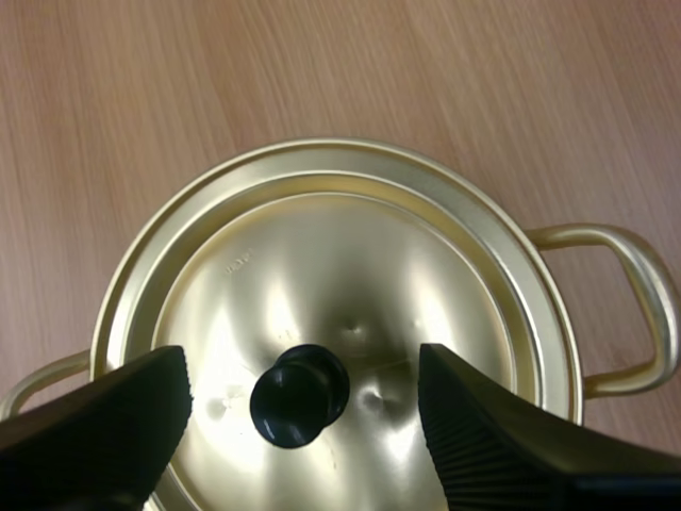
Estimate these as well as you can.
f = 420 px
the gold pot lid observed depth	15.1 cm
